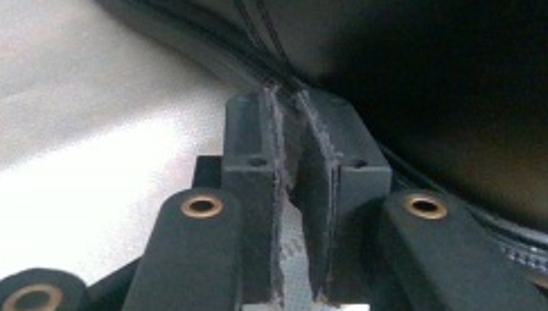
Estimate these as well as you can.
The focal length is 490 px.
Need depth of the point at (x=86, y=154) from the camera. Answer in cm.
14.1 cm

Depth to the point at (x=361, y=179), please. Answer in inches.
3.1 in

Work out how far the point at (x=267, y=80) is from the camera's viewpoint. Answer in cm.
10.6 cm

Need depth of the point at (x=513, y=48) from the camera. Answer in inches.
3.2 in

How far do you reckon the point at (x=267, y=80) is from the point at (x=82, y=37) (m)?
0.090 m

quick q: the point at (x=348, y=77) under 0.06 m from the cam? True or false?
false

